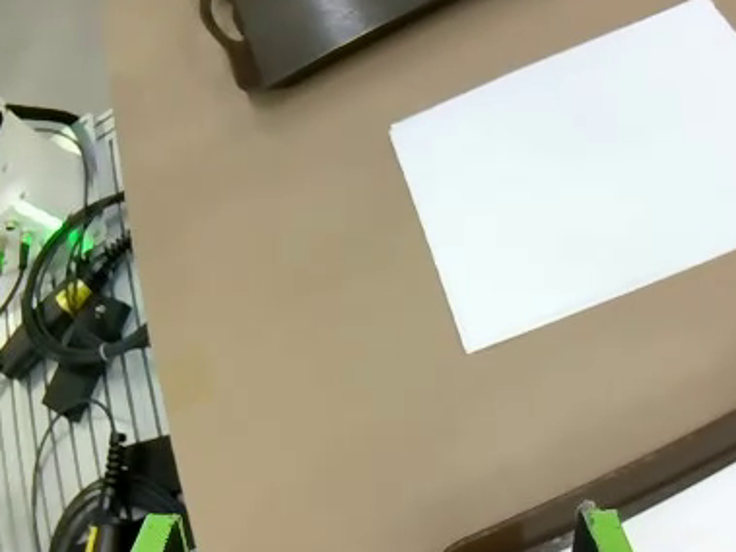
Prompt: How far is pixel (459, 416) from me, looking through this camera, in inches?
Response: 18.0

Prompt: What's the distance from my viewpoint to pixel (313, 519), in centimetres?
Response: 46.3

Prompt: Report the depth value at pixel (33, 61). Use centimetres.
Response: 257.6

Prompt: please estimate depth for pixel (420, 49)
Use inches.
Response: 23.8

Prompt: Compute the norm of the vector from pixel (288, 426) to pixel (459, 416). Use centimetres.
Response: 12.7

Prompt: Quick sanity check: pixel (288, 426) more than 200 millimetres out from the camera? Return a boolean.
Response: true

